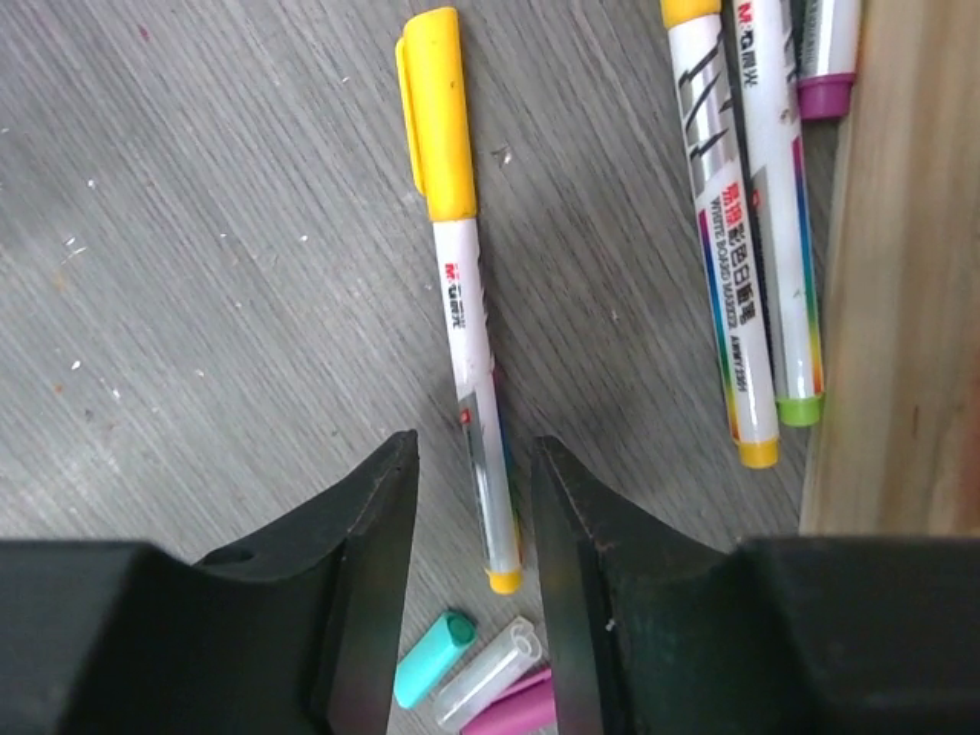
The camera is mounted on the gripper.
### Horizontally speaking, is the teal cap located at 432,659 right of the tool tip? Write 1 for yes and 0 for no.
0

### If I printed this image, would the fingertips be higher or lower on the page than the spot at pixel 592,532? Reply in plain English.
The fingertips are higher in the image.

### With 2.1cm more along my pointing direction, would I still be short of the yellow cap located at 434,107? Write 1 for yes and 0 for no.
1

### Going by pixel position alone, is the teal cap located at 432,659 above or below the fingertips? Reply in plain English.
In the camera image, the teal cap located at 432,659 is below the fingertips.

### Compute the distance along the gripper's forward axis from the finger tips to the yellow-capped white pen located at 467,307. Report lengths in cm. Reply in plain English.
To be level with the yellow-capped white pen located at 467,307, the gripper must still advance 1.9cm.

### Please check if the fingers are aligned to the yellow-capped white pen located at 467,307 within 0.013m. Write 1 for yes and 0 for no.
0

